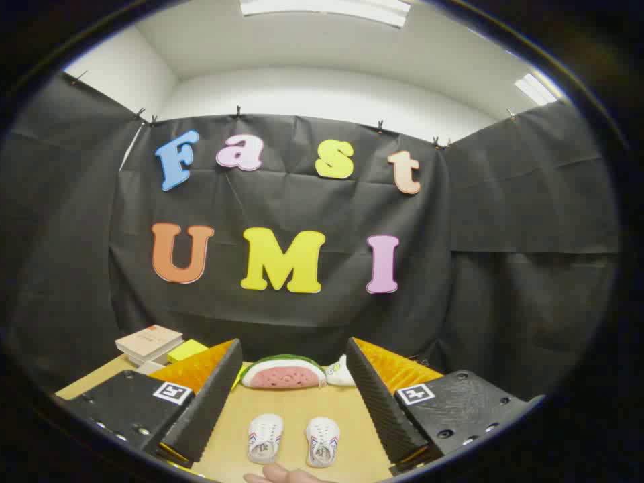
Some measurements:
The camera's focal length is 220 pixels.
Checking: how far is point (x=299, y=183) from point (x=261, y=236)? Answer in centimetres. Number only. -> 31.8
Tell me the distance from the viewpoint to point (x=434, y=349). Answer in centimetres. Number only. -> 95.3
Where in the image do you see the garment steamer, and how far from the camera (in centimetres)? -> can't see any garment steamer
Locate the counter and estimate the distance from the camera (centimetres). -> (x=296, y=406), 47.4cm
